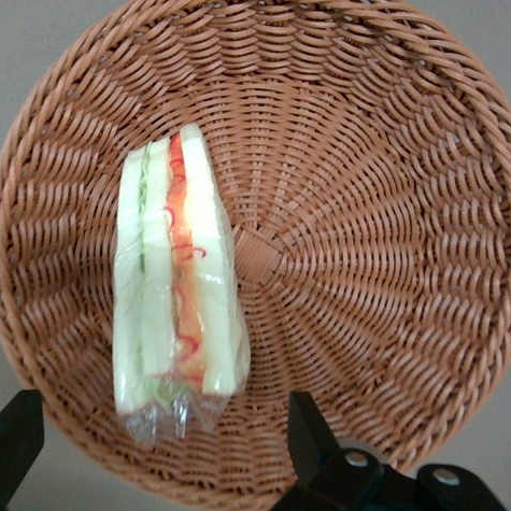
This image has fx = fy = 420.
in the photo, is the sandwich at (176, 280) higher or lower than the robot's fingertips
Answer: Higher
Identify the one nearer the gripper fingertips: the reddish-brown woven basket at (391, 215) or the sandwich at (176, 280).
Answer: The sandwich
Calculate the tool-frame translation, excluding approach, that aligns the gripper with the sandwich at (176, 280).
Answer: 0.1 inches right, 1.7 inches up
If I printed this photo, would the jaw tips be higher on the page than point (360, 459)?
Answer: Yes
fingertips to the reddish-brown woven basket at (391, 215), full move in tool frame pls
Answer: 5.1 inches right, 2.6 inches up, 3.9 inches forward
